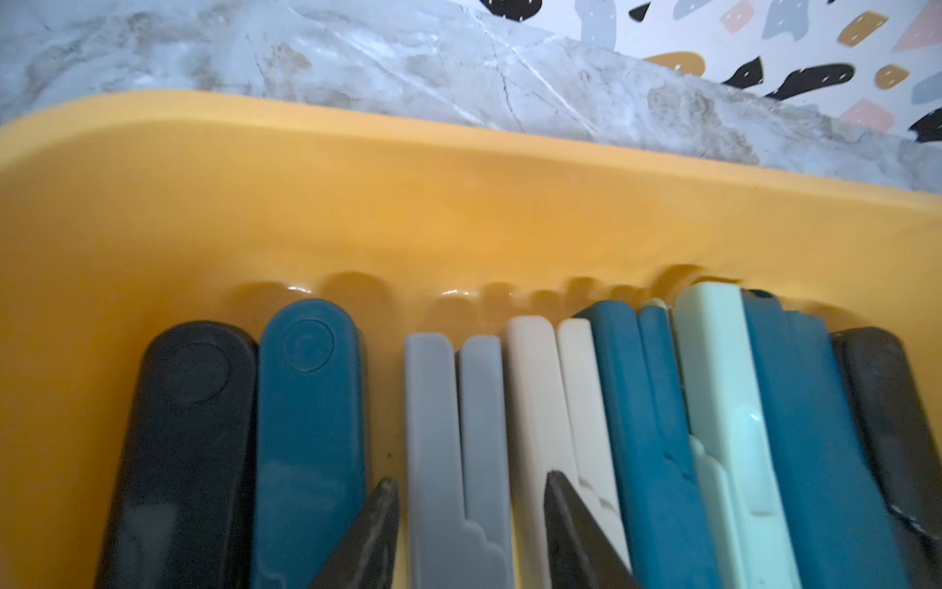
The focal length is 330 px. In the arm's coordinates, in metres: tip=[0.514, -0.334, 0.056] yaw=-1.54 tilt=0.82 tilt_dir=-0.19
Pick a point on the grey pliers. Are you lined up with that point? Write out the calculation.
Grey pliers: pixel (433, 422)
Where the gripper would land if lowered vertically: (465, 493)
Gap right in the image: about -0.009 m
Gap up in the image: about 0.018 m
Image right, in the arm's axes = (cos(yaw), sin(yaw)) = (cos(-1.54), sin(-1.54)) = (0.031, -1.000)
Image up, in the arm's axes = (-sin(yaw), cos(yaw)) = (1.000, 0.031)
Move = gap right * image right + gap up * image up = -0.009 * (0.031, -1.000) + 0.018 * (1.000, 0.031) = (0.018, 0.010) m
Goal = tip + move = (0.514, -0.334) + (0.018, 0.010) = (0.532, -0.324) m
Distance to move = sqrt(0.018^2 + 0.010^2) = 0.021 m
Lined up (within 0.02 m)? 0.021 >= 0.02, so no
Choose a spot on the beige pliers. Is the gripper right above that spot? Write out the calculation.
Beige pliers: pixel (555, 388)
Where the gripper would land if lowered vertically: (465, 493)
Gap right in the image: about 0.032 m
Gap up in the image: about 0.029 m
Image right, in the arm's axes = (cos(yaw), sin(yaw)) = (cos(-1.54), sin(-1.54)) = (0.031, -1.000)
Image up, in the arm's axes = (-sin(yaw), cos(yaw)) = (1.000, 0.031)
Move = gap right * image right + gap up * image up = 0.032 * (0.031, -1.000) + 0.029 * (1.000, 0.031) = (0.030, -0.031) m
Goal = tip + move = (0.514, -0.334) + (0.030, -0.031) = (0.544, -0.365) m
Distance to move = sqrt(0.030^2 + (-0.031)^2) = 0.043 m
Lined up (within 0.02 m)? 0.043 >= 0.02, so no
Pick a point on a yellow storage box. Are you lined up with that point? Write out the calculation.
Yellow storage box: pixel (357, 203)
Where the gripper would land if lowered vertically: (465, 493)
Gap right in the image: about -0.036 m
Gap up in the image: about 0.075 m
Image right, in the arm's axes = (cos(yaw), sin(yaw)) = (cos(-1.54), sin(-1.54)) = (0.031, -1.000)
Image up, in the arm's axes = (-sin(yaw), cos(yaw)) = (1.000, 0.031)
Move = gap right * image right + gap up * image up = -0.036 * (0.031, -1.000) + 0.075 * (1.000, 0.031) = (0.074, 0.038) m
Goal = tip + move = (0.514, -0.334) + (0.074, 0.038) = (0.588, -0.296) m
Distance to move = sqrt(0.074^2 + 0.038^2) = 0.083 m
Lined up (within 0.02 m)? 0.083 >= 0.02, so no
